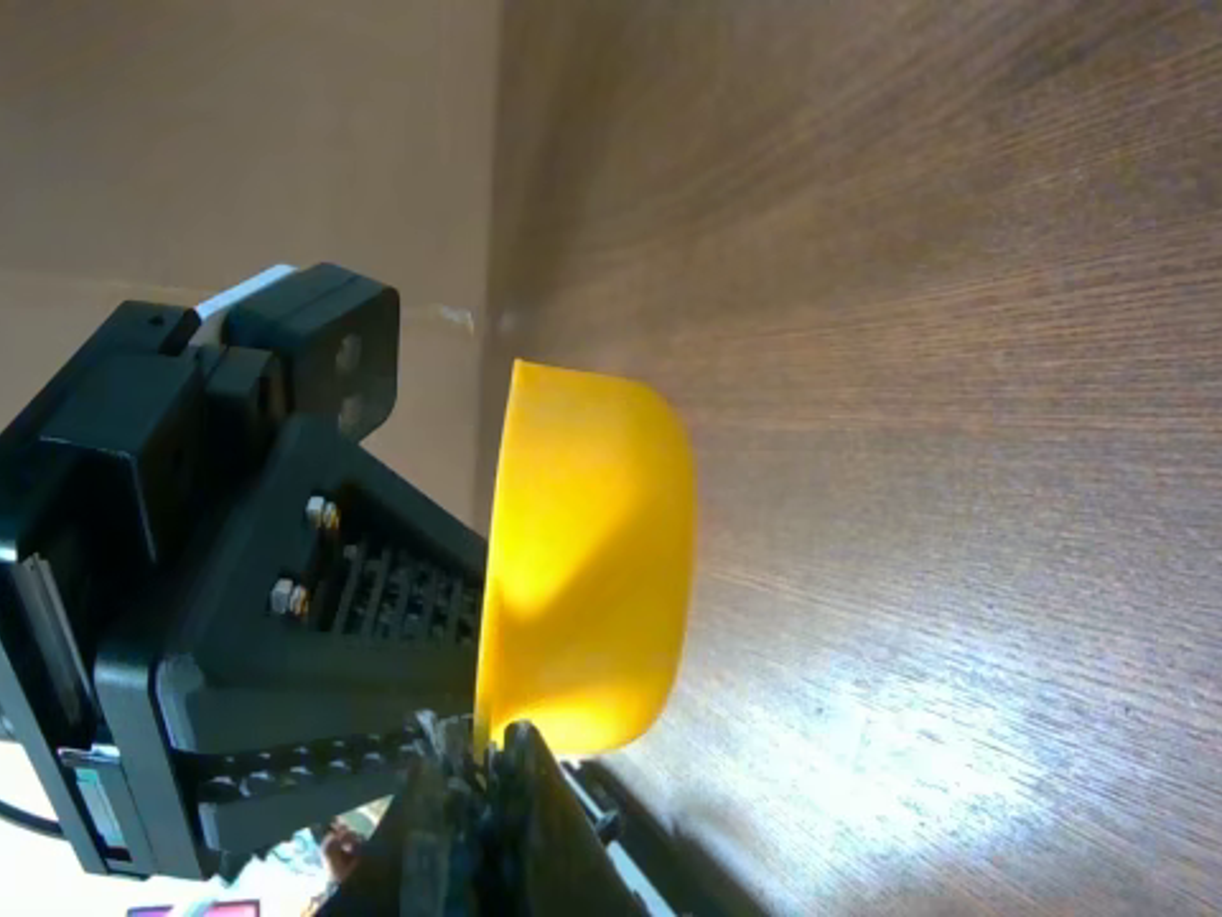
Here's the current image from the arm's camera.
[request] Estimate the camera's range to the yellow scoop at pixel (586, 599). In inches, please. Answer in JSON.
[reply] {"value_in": 4.3}
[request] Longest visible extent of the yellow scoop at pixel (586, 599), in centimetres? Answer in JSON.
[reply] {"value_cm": 5.4}
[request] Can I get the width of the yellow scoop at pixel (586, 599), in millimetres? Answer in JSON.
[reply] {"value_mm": 28}
